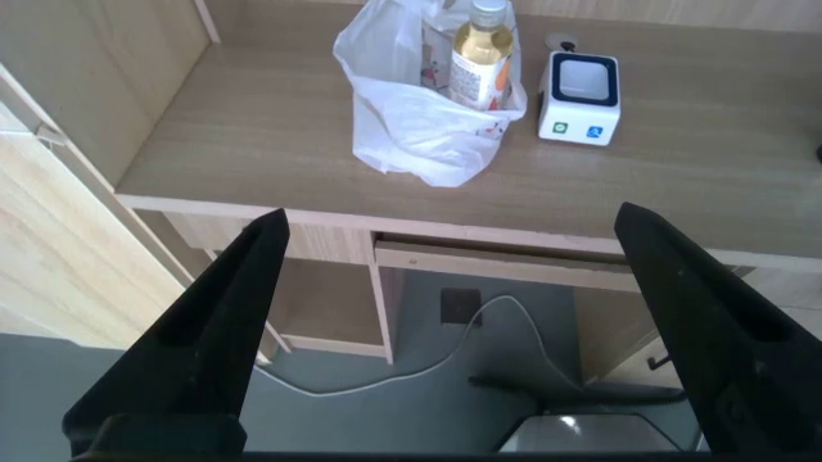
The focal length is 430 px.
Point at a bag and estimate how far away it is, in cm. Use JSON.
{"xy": [424, 136], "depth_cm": 48.1}
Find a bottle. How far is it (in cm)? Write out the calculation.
Position in the image: (483, 40)
Edge pixels: (452, 50), (508, 57)
Span in the image = sqrt((508 - 452)**2 + (57 - 50)**2) = 56 px
True span ~ 6.2 cm
Distance from the camera = focal length * true span / span in the image = 430 * 6.2 / 56 = 47.6 cm
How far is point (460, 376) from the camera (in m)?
1.07
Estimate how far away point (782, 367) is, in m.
0.07
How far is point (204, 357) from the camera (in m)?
0.08
